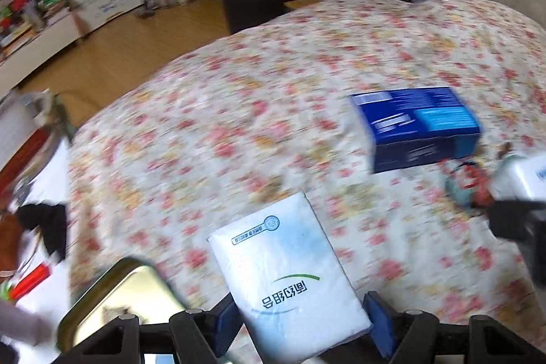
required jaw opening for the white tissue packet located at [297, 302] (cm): 5
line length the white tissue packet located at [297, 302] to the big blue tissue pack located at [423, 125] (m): 0.28
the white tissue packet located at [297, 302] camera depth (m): 0.12
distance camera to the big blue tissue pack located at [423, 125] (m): 0.32
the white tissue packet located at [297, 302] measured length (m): 0.07
